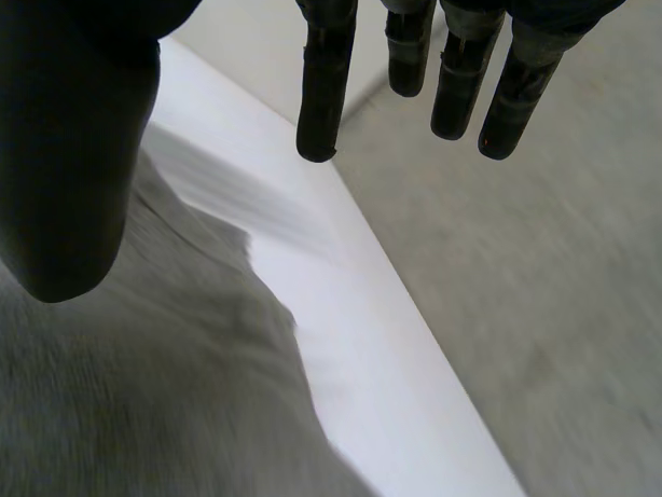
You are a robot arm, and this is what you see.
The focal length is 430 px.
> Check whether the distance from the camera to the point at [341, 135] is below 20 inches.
No.
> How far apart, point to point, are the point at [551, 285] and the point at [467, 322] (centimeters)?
12.8 centimeters
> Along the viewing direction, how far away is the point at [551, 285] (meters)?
It's roughly 0.585 meters from the lens.
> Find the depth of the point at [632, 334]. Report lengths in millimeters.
Estimated at 518 millimeters.
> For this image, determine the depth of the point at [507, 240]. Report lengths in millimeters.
Maybe 636 millimeters.
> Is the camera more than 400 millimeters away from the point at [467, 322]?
Yes.
